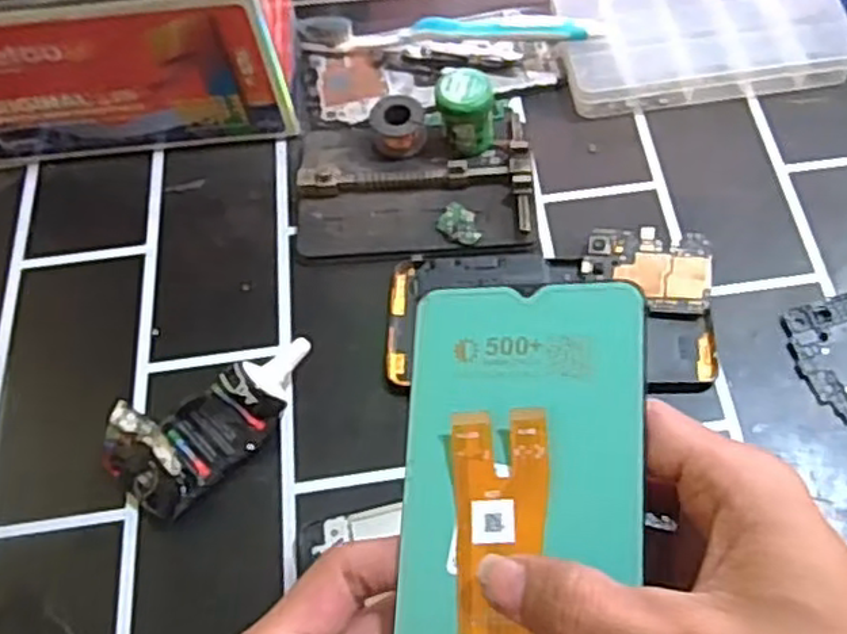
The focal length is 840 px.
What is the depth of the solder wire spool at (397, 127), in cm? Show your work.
Endpoints: (396, 94), (396, 160)
Real size: about 3.8 cm
Size in pixels = 160 - 94 = 66 px
Distance = focal length * real size / size in pixels = 840 * 3.8 / 66 = 48.4 cm
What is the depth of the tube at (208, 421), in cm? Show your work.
Endpoints: (106, 426), (311, 352)
Real size: about 10.1 cm
Size in pixels = sqrt((311 - 106)^2 + (426 - 352)^2) = 218 px
Distance = focal length * real size / size in pixels = 840 * 10.1 / 218 = 38.9 cm
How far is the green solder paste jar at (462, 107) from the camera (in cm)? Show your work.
Endpoints: (466, 67), (466, 158)
Real size: about 5.1 cm
Size in pixels = 158 - 67 = 91 px
Distance = focal length * real size / size in pixels = 840 * 5.1 / 91 = 47.1 cm
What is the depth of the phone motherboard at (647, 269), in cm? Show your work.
Endpoints: (582, 255), (713, 286)
Real size: about 7.0 cm
Size in pixels = sqrt((713 - 582)^2 + (286 - 255)^2) = 135 px
Distance = focal length * real size / size in pixels = 840 * 7.0 / 135 = 43.6 cm
